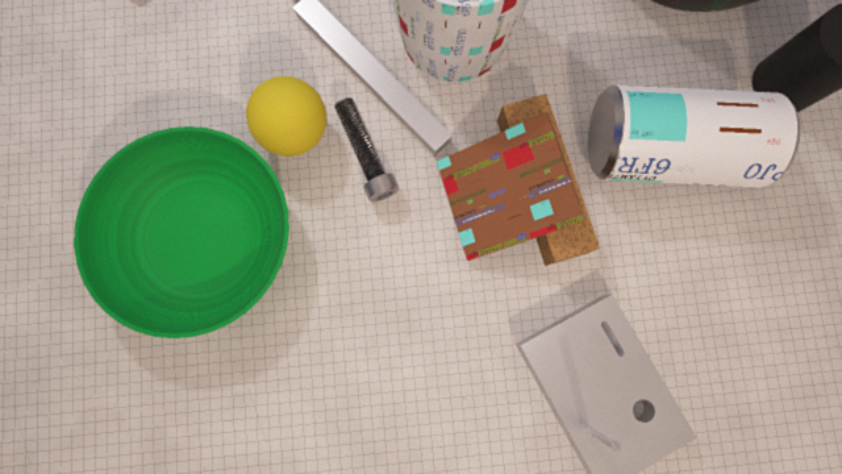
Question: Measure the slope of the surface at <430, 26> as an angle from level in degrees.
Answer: 89°

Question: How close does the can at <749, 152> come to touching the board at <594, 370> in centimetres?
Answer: 8.1 centimetres

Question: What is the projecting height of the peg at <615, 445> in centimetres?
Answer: 5.7 centimetres

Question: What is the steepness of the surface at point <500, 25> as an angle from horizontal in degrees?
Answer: 88°

